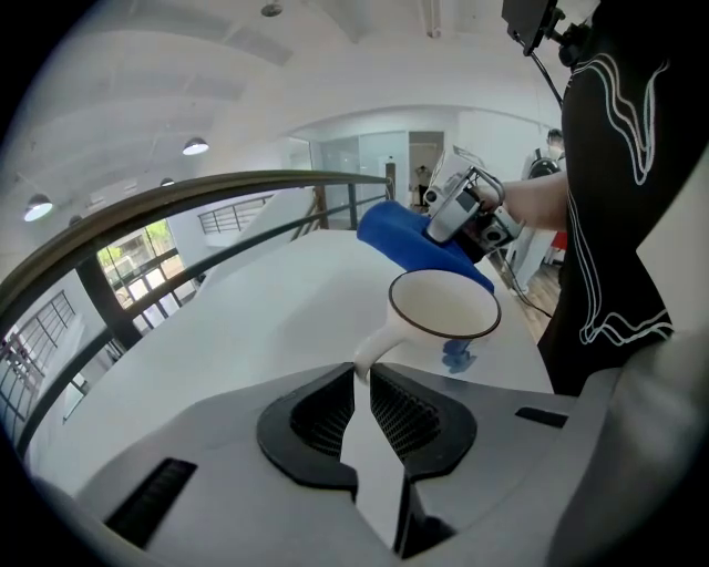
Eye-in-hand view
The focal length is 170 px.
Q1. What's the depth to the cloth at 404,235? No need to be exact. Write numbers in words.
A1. Fifteen centimetres

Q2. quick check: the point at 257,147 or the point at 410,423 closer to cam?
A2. The point at 410,423

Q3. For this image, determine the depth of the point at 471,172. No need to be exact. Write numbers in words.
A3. Sixteen centimetres

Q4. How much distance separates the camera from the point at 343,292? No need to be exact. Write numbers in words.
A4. Thirty-one centimetres

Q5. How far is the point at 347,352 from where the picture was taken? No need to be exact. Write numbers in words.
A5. Twenty centimetres

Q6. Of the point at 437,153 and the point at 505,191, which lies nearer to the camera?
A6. The point at 505,191

